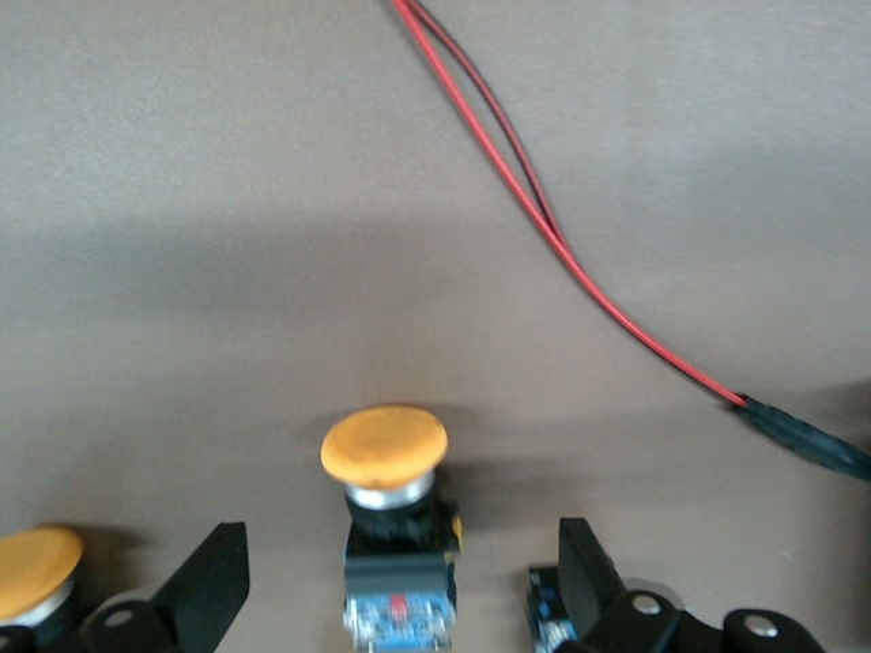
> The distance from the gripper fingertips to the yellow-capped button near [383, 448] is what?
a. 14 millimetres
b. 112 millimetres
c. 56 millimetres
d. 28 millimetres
d
